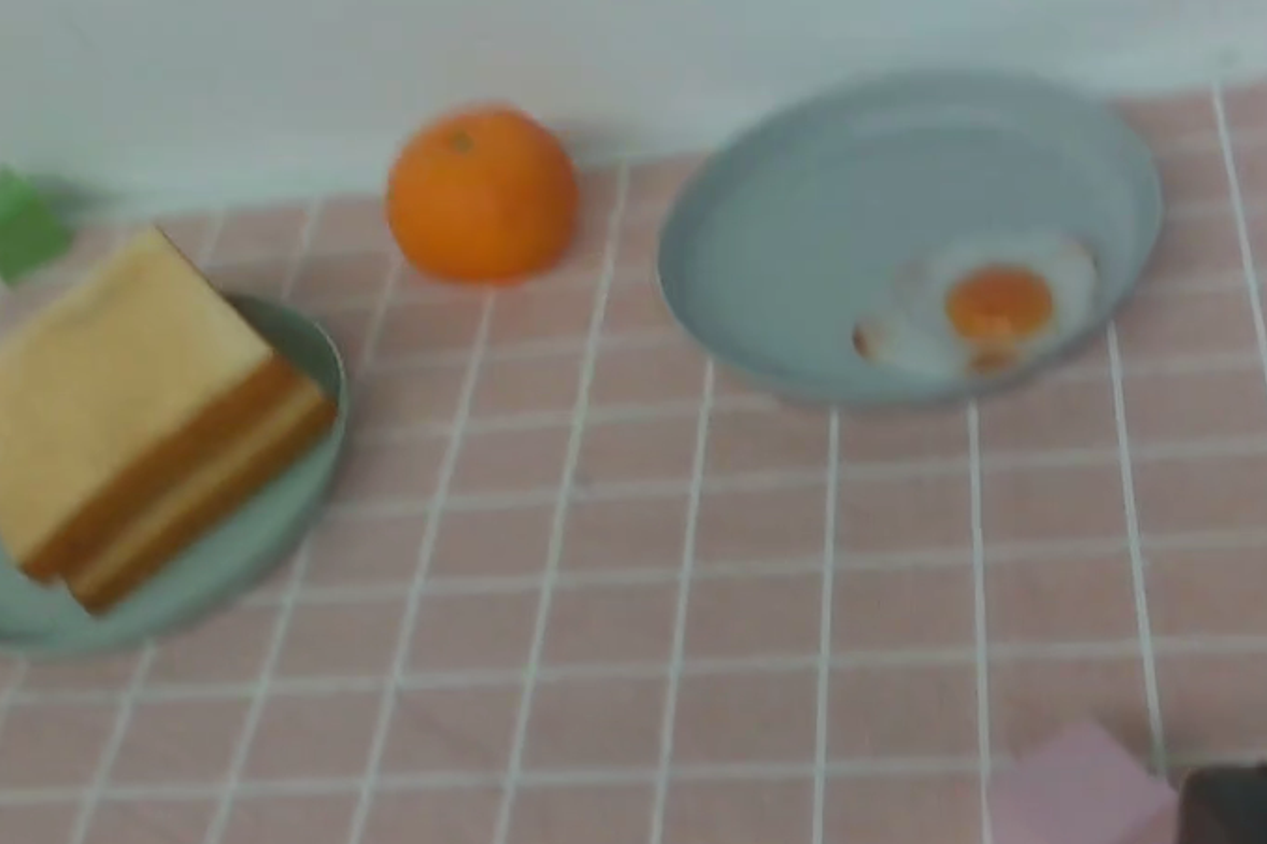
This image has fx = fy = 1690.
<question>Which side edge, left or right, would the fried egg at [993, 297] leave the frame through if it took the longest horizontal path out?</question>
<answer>left</answer>
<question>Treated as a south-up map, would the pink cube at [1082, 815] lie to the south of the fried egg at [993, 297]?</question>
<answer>no</answer>
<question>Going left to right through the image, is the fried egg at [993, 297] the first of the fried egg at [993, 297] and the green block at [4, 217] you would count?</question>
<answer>no</answer>
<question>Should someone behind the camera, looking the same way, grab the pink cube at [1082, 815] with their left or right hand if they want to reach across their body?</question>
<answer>left</answer>
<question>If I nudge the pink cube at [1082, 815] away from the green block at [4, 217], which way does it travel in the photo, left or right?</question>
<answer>right</answer>
